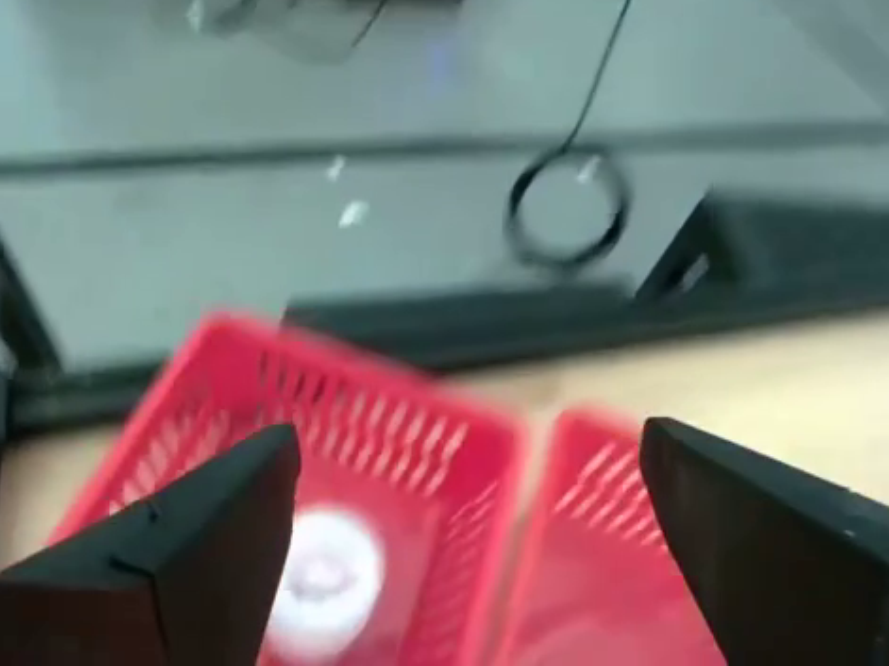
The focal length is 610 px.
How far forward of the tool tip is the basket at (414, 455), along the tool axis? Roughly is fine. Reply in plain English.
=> Moving straight along its axis, the tool tip reaches the level of the basket at (414, 455) after 9 centimetres.
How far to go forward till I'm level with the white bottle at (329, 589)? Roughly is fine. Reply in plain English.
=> The white bottle at (329, 589) lies ahead of the gripper tips, along the gripper axis, by 3 centimetres.
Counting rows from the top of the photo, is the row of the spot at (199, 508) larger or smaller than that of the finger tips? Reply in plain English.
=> The row number is larger for the spot at (199, 508).
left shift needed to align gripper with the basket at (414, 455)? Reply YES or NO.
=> YES
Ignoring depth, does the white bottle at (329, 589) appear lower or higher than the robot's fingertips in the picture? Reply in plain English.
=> In the picture, the white bottle at (329, 589) appears lower than the robot's fingertips.
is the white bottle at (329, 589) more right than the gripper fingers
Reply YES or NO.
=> NO
